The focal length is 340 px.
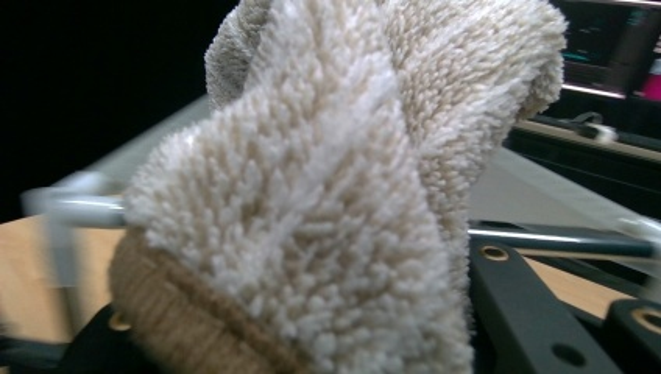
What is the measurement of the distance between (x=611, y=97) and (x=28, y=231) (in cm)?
176.9

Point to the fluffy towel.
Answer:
(335, 179)

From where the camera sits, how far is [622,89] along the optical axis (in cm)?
128.4

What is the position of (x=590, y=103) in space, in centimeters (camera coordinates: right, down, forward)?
(105.2, -33.7, 135.9)

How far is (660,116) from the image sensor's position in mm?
1254

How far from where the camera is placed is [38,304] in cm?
31.0

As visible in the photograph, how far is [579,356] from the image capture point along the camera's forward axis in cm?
5.5

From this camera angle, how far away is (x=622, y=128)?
132.4 centimetres

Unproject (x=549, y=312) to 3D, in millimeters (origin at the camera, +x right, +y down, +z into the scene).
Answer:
(41, 24, 63)

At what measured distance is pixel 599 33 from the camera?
49.97 inches

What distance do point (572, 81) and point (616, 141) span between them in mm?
360

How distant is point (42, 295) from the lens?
32.1 centimetres

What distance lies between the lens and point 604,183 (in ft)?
5.06
